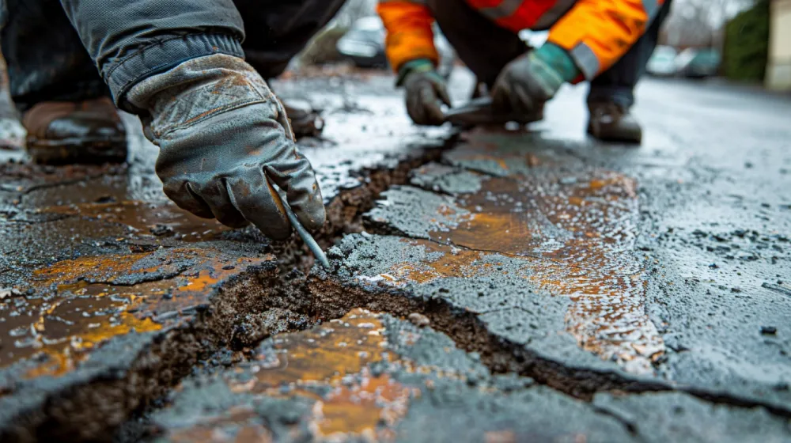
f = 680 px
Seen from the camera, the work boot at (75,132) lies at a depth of thirty-seven inches.
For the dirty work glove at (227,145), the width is five inches.
